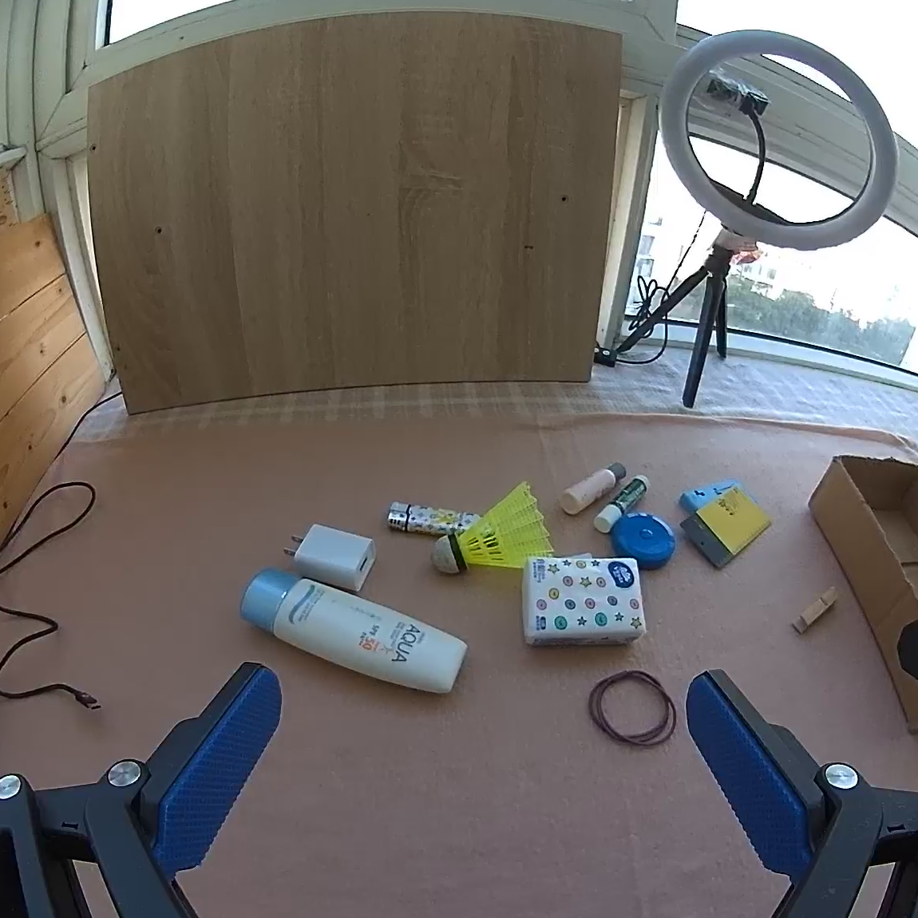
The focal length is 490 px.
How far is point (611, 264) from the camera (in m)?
0.541
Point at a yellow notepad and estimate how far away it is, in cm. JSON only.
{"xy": [726, 523], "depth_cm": 38.7}
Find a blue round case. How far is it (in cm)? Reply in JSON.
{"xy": [643, 542], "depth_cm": 36.3}
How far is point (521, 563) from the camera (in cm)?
33.5
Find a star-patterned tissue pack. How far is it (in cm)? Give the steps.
Pixel: (581, 601)
Edges: (582, 555), (585, 643)
Size in pixels = √((585 - 582)² + (643 - 555)²) = 88 px
Physical size ≈ 5.8 cm
Depth = focal length · physical size / size in pixels = 490 · 5.8 / 88 = 32.3 cm
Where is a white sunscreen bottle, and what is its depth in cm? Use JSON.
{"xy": [355, 631], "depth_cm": 28.2}
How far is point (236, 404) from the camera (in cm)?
48.8
